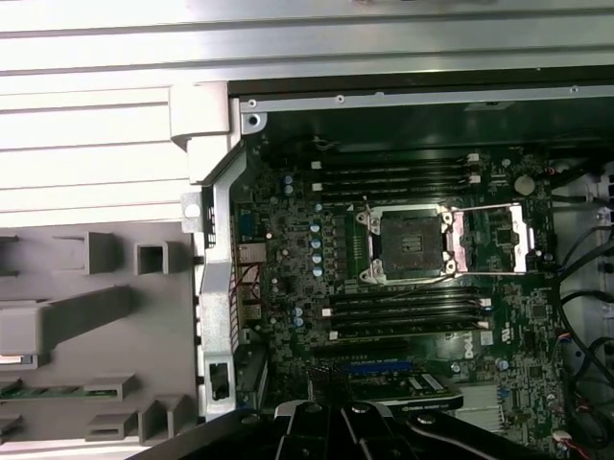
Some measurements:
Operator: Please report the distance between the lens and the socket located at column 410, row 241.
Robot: Somewhere near 0.363 m.
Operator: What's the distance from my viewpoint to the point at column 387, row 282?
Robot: 0.362 m from the camera.
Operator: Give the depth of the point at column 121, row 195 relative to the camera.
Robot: 0.380 m or so.
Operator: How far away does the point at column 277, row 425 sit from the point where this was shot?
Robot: 0.104 m, roughly.
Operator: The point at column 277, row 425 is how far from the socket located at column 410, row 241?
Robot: The distance is about 0.284 m.
